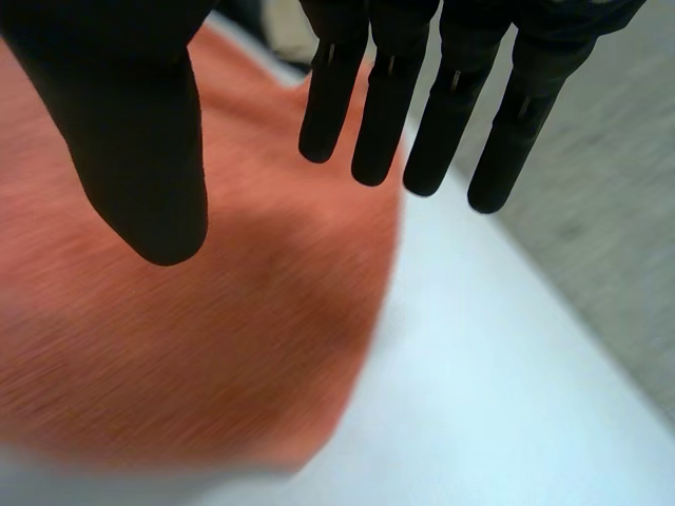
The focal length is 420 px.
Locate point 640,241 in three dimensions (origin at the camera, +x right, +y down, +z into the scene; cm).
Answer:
(38.2, -0.9, 51.2)

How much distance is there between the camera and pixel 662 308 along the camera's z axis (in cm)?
50.4

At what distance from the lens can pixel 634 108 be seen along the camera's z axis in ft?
1.632

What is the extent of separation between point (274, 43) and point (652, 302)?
543mm

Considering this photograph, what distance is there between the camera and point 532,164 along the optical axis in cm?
59.0

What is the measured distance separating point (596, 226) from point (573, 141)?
117 millimetres

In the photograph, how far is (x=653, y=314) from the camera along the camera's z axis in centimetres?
51.2

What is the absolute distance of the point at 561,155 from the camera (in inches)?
22.19

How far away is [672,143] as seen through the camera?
1.586 ft

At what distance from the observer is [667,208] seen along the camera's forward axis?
493 mm

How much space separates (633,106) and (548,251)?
0.670 feet

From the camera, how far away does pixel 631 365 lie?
0.530 meters

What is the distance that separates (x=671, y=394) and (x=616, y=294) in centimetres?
13.2

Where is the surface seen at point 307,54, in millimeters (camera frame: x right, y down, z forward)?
(-29, -214, 454)
